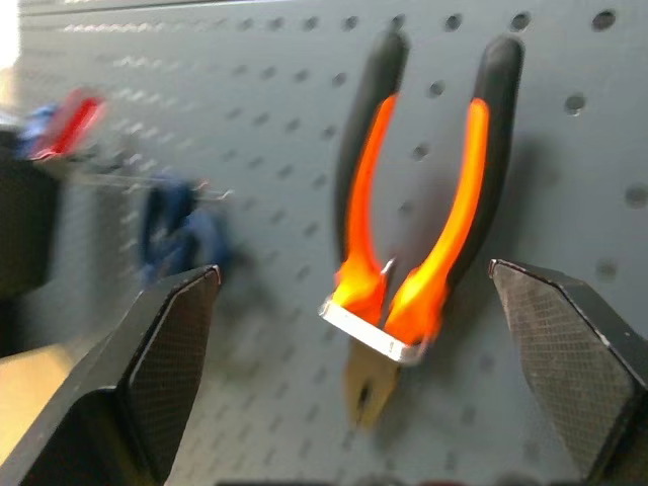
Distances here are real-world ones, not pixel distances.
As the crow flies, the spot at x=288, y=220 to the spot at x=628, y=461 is 0.161 metres.
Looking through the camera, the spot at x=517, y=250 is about 0.140 metres away.
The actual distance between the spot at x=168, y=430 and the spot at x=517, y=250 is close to 0.124 metres.
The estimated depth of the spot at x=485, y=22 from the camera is 0.142 metres.
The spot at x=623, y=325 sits 0.067 metres from the camera.
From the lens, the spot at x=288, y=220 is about 0.203 metres away.
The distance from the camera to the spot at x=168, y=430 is 0.071 metres.
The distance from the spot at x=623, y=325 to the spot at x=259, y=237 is 0.172 metres.
